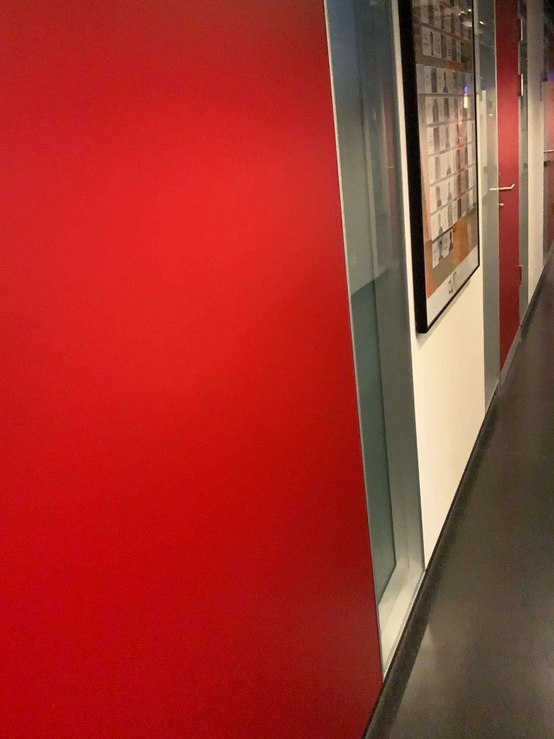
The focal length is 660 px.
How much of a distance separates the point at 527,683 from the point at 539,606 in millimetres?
305

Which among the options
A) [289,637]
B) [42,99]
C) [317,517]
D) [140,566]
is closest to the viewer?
[42,99]

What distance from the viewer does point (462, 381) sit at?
99.6 inches

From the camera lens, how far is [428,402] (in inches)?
79.2

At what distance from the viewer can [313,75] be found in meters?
1.18

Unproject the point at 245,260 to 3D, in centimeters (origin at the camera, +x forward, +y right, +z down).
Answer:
(98, -5, -16)

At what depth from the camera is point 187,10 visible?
2.66 feet

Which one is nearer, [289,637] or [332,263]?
[289,637]

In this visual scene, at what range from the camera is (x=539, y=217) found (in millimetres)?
4512

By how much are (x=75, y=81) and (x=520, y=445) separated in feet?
8.98

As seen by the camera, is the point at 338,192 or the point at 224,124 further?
the point at 338,192

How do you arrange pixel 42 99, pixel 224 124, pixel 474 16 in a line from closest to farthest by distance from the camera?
pixel 42 99
pixel 224 124
pixel 474 16

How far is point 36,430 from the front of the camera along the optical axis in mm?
620

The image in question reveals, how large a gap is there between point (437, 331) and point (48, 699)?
5.49ft

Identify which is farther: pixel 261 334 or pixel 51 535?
pixel 261 334

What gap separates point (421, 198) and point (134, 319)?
1.27 metres

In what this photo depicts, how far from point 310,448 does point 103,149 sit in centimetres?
70

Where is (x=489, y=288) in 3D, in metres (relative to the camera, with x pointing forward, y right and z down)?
(3.02, 0.97, -0.37)

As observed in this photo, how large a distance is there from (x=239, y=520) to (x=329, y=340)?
1.47 feet

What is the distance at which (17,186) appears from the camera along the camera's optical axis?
58cm

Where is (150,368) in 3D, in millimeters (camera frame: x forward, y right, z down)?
(774, -149, -1)

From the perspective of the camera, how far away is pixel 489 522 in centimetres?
244

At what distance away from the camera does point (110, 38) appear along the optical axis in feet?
2.25
